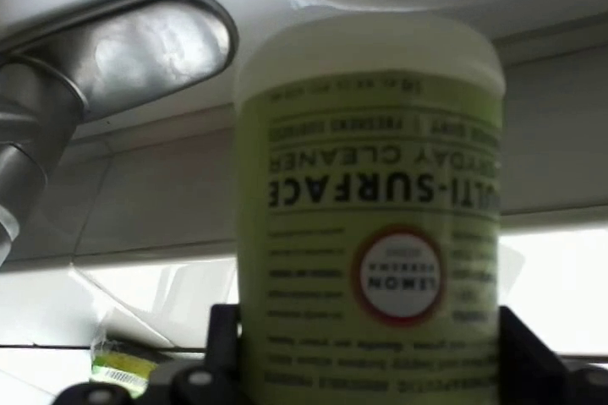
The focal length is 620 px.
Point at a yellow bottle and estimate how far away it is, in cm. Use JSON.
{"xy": [373, 202], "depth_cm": 12.7}
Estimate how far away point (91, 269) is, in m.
0.36
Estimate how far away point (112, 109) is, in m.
0.35
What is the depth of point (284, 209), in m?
0.14
